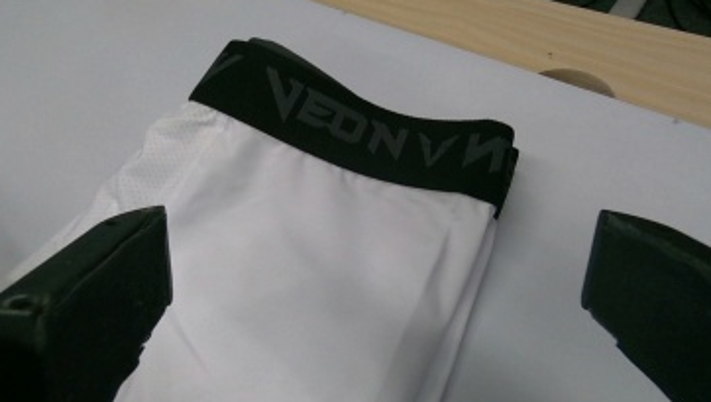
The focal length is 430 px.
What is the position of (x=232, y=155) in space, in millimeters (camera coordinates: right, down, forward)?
(-55, -20, 187)

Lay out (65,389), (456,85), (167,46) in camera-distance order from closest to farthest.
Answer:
(65,389), (456,85), (167,46)

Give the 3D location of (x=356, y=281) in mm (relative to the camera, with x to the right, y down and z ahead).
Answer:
(0, 33, 178)

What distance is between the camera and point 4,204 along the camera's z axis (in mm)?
228

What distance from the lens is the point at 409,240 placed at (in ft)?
0.580

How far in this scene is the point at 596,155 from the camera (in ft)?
0.652

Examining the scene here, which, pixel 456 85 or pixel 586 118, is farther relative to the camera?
pixel 456 85

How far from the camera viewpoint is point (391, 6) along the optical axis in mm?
321

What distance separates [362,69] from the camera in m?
0.253

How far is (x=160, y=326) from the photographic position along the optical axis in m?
0.177

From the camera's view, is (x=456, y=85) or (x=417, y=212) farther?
(x=456, y=85)

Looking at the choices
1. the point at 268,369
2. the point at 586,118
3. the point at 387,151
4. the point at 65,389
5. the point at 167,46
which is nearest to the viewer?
the point at 65,389

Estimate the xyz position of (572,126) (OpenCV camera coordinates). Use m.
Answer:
(0.105, -0.036, 0.210)

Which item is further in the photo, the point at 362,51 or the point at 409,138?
the point at 362,51

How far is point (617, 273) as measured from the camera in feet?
0.269

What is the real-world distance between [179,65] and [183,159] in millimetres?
121

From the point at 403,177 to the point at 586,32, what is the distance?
190 mm

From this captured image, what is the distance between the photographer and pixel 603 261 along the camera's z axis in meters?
0.084

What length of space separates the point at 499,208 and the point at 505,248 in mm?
16

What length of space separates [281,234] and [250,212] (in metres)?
0.018

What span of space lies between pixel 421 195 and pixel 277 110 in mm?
72

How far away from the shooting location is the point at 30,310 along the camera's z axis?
52mm

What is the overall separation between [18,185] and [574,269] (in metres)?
0.289
